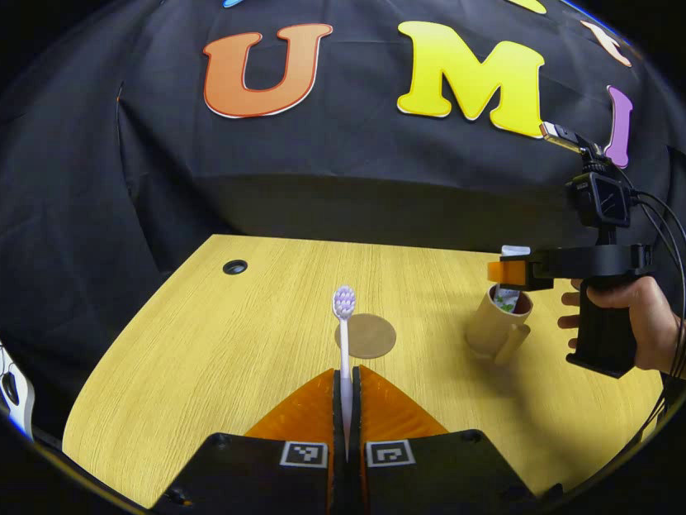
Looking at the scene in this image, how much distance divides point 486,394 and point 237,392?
31.8 centimetres

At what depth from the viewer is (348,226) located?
1.993ft

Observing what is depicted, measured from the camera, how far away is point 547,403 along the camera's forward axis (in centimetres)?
22.5

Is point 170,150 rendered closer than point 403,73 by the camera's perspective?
No

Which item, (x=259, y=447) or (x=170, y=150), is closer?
(x=259, y=447)

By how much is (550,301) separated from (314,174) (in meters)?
0.607

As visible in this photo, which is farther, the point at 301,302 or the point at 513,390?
the point at 301,302

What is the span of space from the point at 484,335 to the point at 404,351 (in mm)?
120

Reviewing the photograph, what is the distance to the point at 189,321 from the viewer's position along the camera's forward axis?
1.149 ft

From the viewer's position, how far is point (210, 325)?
352 mm

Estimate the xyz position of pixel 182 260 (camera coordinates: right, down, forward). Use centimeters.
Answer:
(-46.0, 0.9, 65.2)

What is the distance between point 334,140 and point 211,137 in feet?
0.926

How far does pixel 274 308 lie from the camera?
0.403 meters

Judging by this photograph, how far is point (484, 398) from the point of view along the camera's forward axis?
0.844 feet

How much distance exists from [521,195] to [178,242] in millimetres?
899

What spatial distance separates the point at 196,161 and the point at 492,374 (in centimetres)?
73.9

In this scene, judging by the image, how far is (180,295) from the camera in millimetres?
401

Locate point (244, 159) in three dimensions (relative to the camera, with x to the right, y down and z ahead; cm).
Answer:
(-21.9, -24.7, 51.4)

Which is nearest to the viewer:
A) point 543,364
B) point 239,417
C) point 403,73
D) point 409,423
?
point 409,423

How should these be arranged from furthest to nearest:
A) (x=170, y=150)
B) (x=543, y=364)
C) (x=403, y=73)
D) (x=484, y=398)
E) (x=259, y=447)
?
(x=170, y=150) → (x=403, y=73) → (x=543, y=364) → (x=484, y=398) → (x=259, y=447)

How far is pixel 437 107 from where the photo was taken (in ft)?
1.432

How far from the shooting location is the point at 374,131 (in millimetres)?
483

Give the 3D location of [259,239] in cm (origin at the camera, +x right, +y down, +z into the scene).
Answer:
(-20.4, -5.1, 61.6)
